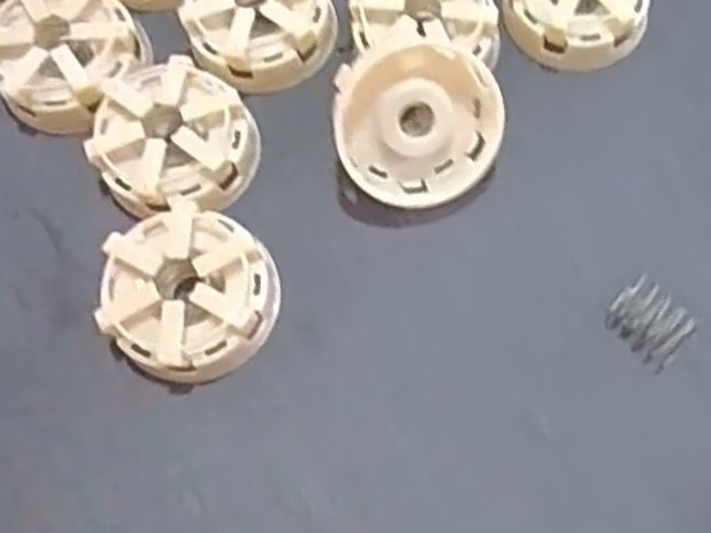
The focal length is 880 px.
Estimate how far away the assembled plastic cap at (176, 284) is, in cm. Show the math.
Opposite edges: (98, 298), (282, 298)
Real size ≈ 7.3 cm
Size in the image = 282 - 98 = 184 px
Distance from the camera = focal length * real size / size in the image = 880 * 7.3 / 184 = 34.9 cm
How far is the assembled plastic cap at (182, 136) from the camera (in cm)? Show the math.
Opposite edges: (84, 143), (261, 143)
Real size ≈ 7.6 cm
Size in the image = 261 - 84 = 177 px
Distance from the camera = focal length * real size / size in the image = 880 * 7.6 / 177 = 37.8 cm
